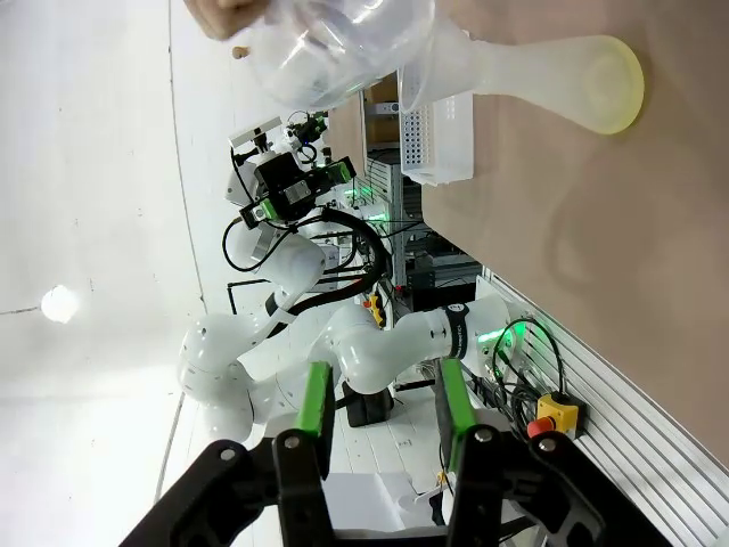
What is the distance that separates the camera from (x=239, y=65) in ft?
11.91

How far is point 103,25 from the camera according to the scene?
305.2 centimetres

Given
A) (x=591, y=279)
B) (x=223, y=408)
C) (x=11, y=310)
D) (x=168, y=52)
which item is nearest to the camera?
(x=591, y=279)

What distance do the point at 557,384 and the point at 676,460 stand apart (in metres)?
0.32

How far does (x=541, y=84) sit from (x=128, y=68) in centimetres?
442.3

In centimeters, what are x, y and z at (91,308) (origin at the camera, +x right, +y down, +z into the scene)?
(-326.3, 37.2, 412.3)

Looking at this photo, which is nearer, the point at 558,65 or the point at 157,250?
the point at 558,65

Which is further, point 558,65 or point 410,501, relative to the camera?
point 410,501

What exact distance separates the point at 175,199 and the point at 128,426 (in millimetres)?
2326

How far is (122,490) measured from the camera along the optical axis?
237.1 centimetres

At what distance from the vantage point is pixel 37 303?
387.6 cm

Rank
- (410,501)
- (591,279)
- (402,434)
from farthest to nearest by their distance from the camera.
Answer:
(402,434), (410,501), (591,279)

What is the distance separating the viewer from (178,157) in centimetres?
381.9

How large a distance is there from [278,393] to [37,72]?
4669mm

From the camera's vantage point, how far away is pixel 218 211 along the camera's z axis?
4.15 metres

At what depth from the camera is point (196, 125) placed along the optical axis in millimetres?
3750

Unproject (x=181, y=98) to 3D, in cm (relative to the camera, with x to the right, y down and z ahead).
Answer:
(-186.9, -179.3, 360.3)

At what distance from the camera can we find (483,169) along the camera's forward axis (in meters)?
0.66

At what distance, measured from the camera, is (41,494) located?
2135 mm

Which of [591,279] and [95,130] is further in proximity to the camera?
[95,130]

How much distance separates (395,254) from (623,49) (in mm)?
1644

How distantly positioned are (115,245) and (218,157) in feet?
4.99

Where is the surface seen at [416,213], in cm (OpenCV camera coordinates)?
(24.8, -32.0, 207.2)
